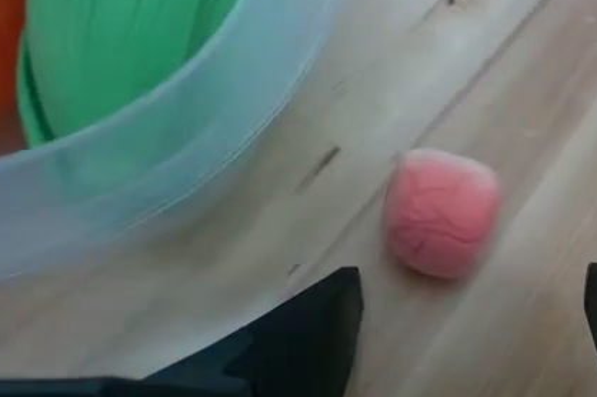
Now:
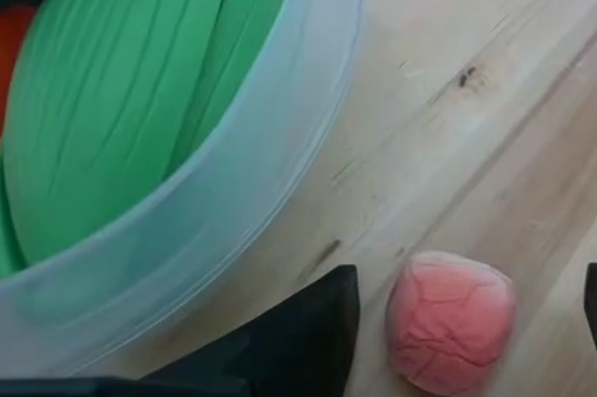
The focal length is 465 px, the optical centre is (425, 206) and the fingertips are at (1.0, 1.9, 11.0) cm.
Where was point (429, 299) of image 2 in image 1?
[422, 187]
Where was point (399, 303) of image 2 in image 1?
[395, 192]
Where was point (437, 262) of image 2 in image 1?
[429, 158]
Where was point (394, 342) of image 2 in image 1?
[393, 227]
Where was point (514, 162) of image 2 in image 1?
[503, 73]
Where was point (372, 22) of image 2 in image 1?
out of view
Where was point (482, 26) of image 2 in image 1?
out of view
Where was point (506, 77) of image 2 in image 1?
out of view
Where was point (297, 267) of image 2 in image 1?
[301, 172]
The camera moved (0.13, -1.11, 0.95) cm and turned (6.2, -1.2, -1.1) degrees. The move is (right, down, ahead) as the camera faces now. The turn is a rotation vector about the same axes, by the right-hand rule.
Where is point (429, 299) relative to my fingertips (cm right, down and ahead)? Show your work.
In image 1: (422, 187)
Lens distortion: small
Without the rotation = (422, 187) rotated by (-6.2, 1.2, 1.1) degrees = (432, 237)
Parallax in y = 237 − 299 = -62 px
Pixels from centre = 237 − 206 = 31 px
Depth = (focal length × move down − pixels from centre × move ahead) ÷ parallax = (465 × (-1.11) − 31 × 0.95) ÷ (-62) = (-516.15 − 29.45) ÷ (-62) = -545.6 ÷ (-62) = 8.8 cm
Right of the camera = (x − centre x) × depth ÷ focal length = (429 − 425) × 8.8 ÷ 465 = 0.1 cm
Down from the camera = (y − centre y) × depth ÷ focal length = (299 − 206) × 8.8 ÷ 465 = 1.8 cm
From the fingertips = (right, down, depth) − fingertips = (0.1, 1.8, 8.8) − (1.0, 1.9, 11.0) = (-0.9, -0.1, -2.2) cm
Would closing now pinch that exact spot? yes
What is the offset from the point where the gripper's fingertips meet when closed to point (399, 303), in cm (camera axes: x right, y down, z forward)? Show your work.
In image 1: (395, 192)
Lens distortion: small
Without the rotation = (395, 192) rotated by (-6.2, 1.2, 1.1) degrees = (405, 242)
Parallax in y = 242 − 303 = -61 px
Pixels from centre = 242 − 206 = 36 px
Depth = (focal length × move down − pixels from centre × move ahead) ÷ parallax = (465 × (-1.11) − 36 × 0.95) ÷ (-61) = (-516.15 − 34.2) ÷ (-61) = -550.35 ÷ (-61) = 9.0 cm
Right of the camera = (x − centre x) × depth ÷ focal length = (399 − 425) × 9.0 ÷ 465 = -0.5 cm
Down from the camera = (y − centre y) × depth ÷ focal length = (303 − 206) × 9.0 ÷ 465 = 1.9 cm
From the fingertips = (right, down, depth) − fingertips = (-0.5, 1.9, 9.0) − (1.0, 1.9, 11.0) = (-1.5, 0.0, -2.0) cm
Would closing now pinch that exact spot? yes
